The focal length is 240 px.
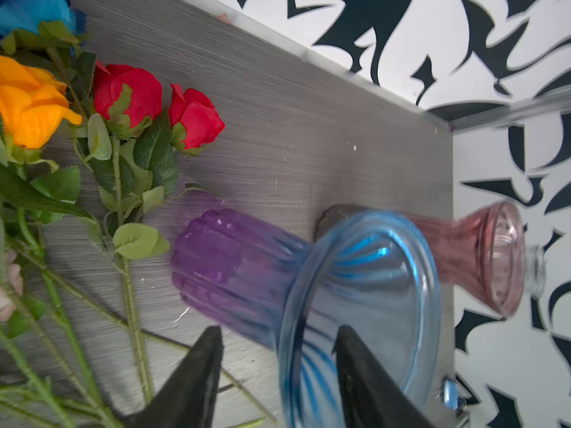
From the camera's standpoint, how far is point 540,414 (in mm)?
579

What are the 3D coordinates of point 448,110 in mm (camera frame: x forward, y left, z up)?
(614, -407, 246)

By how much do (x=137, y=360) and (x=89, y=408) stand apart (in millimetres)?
46

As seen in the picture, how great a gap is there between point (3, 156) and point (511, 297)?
0.412 meters

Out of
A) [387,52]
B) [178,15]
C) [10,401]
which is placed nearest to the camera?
[10,401]

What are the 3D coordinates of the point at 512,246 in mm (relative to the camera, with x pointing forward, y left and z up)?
(225, -203, -27)

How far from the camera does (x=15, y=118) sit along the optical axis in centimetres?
15.2

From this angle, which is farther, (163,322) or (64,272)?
(163,322)

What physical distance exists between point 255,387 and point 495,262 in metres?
0.294

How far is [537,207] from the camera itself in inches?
23.02

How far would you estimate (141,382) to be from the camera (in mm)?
239

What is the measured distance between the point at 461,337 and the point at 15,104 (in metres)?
0.952

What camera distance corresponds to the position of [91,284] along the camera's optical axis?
0.215m

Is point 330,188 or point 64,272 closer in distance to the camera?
point 64,272

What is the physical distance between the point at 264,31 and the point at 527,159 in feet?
2.224

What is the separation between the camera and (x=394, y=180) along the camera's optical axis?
1.668ft

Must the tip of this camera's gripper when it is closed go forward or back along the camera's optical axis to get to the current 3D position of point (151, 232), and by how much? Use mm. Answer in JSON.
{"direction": "forward", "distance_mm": 82}

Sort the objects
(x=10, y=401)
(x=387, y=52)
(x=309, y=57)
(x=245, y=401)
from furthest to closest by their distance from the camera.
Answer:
(x=387, y=52), (x=309, y=57), (x=245, y=401), (x=10, y=401)

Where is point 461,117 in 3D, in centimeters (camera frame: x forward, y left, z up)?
(65.5, -46.8, 24.4)

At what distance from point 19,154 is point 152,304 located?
161 mm

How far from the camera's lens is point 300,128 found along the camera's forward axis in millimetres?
363

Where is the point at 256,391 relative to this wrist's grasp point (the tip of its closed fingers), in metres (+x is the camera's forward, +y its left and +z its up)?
(0.218, 0.034, -0.166)

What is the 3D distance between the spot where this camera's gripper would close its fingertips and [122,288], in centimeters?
20.6

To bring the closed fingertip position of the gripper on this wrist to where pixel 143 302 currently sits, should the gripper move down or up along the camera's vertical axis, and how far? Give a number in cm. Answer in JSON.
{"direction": "down", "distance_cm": 3.7}

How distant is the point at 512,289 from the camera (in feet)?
0.743

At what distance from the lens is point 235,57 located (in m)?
0.302

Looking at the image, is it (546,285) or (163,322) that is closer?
(163,322)
